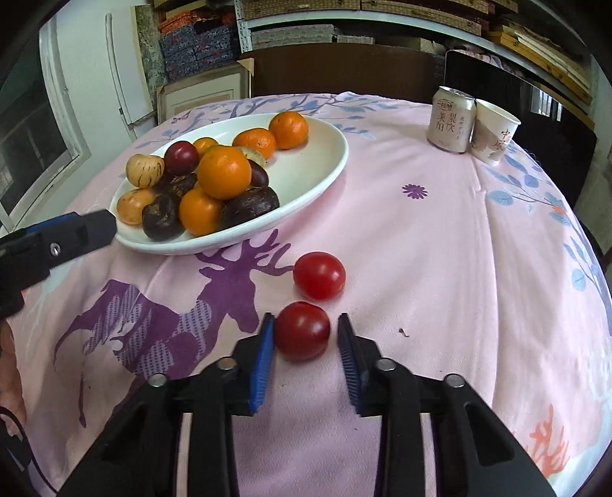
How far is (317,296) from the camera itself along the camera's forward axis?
0.133 metres

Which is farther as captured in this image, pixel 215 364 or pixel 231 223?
pixel 231 223

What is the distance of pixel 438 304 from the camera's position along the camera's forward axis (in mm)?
134

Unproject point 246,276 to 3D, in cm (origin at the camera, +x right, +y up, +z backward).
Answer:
(-4.1, -1.1, -15.6)

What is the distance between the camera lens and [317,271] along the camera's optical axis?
0.130 meters

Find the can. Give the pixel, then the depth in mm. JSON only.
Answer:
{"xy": [451, 119], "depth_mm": 225}

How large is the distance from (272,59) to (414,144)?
978 millimetres

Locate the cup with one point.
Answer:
(493, 132)

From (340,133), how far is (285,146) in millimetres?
67

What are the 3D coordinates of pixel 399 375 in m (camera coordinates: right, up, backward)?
(0.032, -0.040, -0.071)

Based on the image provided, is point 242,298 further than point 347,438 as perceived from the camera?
Yes

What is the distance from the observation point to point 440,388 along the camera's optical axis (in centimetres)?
6.6

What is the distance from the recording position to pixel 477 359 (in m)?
0.107

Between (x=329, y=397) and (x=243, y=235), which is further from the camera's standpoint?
(x=243, y=235)

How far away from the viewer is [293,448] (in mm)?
91

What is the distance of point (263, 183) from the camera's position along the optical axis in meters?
0.176

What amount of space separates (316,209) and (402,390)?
0.156 metres

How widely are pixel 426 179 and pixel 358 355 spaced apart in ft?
0.682

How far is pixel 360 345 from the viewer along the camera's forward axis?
9.4cm

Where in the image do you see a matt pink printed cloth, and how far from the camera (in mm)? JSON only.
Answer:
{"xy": [440, 249], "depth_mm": 160}
